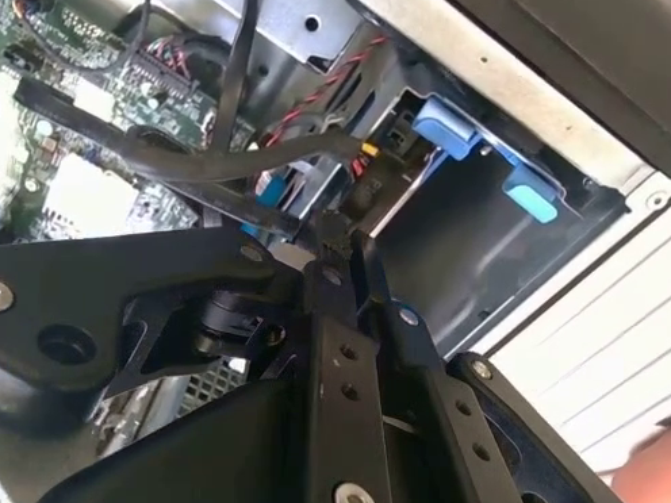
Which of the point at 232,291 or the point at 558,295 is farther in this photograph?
the point at 558,295

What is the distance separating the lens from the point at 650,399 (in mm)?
419

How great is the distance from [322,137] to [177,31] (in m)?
0.167

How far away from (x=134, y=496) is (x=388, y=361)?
60 millimetres

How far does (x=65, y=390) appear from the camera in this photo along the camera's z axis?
0.064 m

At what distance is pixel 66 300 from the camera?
0.074 meters

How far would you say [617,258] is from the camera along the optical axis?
1.154 ft

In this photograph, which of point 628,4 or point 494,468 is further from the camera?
point 628,4

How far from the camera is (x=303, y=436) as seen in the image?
2.83 inches

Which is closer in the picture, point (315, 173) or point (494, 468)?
point (494, 468)

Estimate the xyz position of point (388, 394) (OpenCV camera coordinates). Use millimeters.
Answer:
(10, 28, 104)

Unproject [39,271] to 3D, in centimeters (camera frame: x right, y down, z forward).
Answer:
(-4.3, 0.3, 7.7)

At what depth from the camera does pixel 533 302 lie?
0.547 feet

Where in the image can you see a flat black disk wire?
(199, 162)

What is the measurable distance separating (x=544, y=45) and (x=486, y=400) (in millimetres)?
79

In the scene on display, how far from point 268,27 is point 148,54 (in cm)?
10.7

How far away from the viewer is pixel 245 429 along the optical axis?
0.076m

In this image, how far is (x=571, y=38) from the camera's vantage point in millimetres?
120
